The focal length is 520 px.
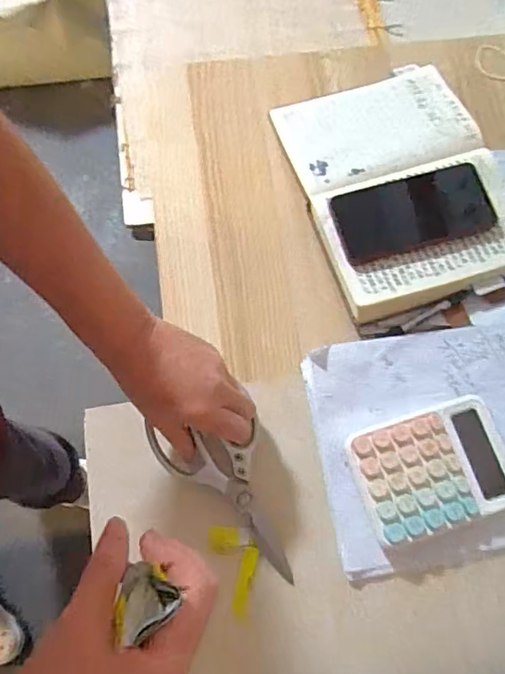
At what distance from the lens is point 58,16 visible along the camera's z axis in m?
1.348

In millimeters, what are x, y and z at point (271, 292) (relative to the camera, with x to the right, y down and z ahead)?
(22, -49, 581)

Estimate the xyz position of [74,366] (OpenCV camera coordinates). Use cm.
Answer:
(-41.4, 7.0, 123.6)

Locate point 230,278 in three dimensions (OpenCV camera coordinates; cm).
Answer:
(-2.4, -6.5, 59.1)

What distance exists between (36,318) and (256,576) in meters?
0.972

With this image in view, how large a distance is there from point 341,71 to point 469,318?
14.23 inches

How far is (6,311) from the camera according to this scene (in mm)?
1236

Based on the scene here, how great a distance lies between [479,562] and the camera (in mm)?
450

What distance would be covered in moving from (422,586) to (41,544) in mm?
933

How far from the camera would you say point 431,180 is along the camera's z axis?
1.806 ft

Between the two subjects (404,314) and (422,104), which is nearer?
(404,314)

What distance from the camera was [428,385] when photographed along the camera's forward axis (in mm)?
501

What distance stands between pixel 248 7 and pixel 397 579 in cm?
111.8

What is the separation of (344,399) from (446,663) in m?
0.238

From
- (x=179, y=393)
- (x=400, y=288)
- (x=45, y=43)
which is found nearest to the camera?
(x=179, y=393)

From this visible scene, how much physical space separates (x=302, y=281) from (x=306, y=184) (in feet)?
0.337

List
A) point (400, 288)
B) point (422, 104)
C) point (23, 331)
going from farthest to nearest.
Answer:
point (23, 331), point (422, 104), point (400, 288)

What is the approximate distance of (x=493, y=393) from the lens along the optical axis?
0.497 m

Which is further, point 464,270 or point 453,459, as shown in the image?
point 464,270

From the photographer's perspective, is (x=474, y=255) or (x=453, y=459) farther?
(x=474, y=255)

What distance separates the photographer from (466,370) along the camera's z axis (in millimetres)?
503

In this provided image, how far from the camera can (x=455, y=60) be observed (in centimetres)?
64.0

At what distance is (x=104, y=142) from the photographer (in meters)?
1.426
